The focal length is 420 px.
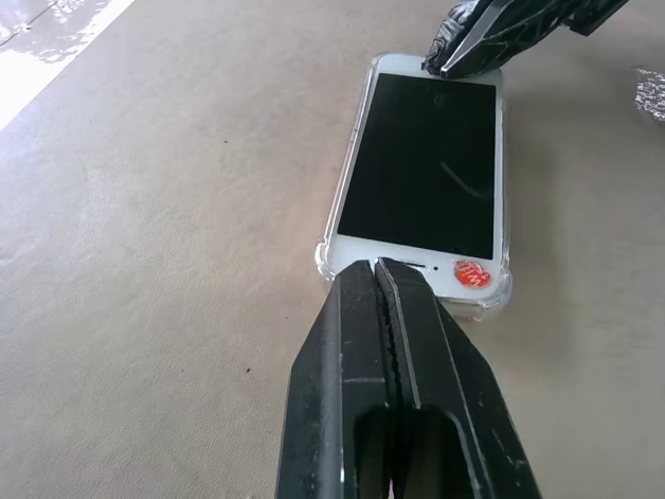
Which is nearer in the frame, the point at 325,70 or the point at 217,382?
the point at 217,382

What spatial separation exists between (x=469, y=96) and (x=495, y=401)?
0.15m

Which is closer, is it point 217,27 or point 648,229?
point 648,229

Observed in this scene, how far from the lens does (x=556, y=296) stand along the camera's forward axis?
14.2cm

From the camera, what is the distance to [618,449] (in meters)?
0.12

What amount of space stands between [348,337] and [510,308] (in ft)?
0.31

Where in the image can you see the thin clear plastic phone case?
(503, 301)

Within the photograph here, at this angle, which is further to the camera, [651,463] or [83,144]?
[83,144]

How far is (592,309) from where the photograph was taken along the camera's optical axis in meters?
0.14

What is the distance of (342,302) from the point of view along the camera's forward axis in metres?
0.07

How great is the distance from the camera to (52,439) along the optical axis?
11.4 centimetres

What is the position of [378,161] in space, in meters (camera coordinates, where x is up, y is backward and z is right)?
(0.034, -0.161, 0.018)

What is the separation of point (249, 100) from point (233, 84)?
0.052 feet

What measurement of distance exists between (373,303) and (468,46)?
142 millimetres

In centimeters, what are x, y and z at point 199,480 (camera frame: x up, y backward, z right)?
(-6.1, -11.0, -3.5)

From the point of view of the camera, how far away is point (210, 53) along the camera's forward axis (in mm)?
223

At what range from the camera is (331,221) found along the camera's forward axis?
5.79 inches

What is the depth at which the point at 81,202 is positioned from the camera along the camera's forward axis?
0.17 metres
